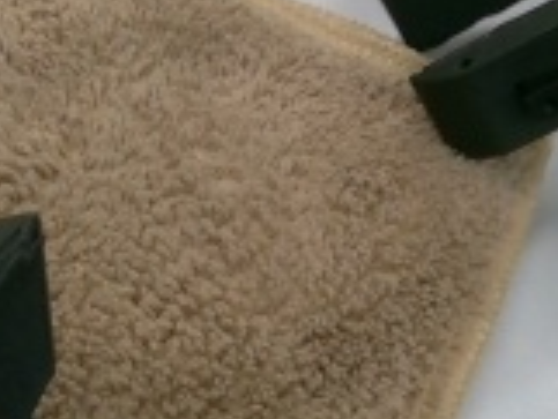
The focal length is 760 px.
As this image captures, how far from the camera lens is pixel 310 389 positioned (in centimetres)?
11.6

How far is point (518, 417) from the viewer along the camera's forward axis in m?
0.149

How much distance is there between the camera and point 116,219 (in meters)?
0.127

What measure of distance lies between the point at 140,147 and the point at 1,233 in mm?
53

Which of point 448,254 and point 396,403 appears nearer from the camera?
point 396,403

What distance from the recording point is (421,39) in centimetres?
19.1

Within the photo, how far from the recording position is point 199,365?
0.368ft

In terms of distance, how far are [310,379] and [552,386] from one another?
0.211ft

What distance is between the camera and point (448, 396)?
12.4 centimetres

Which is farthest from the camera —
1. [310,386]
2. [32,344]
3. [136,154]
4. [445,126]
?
[445,126]

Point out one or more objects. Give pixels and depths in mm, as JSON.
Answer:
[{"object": "towel", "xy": [129, 261], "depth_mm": 122}]

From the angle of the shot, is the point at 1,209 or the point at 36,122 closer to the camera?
the point at 1,209

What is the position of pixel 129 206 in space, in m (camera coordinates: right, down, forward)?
(-0.026, -0.001, 0.130)

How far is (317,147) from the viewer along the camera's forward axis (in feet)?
0.513

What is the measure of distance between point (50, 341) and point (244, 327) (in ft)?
0.114

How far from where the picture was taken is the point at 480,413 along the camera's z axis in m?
0.148

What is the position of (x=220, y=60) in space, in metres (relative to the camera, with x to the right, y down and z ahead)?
(-0.013, -0.032, 0.163)
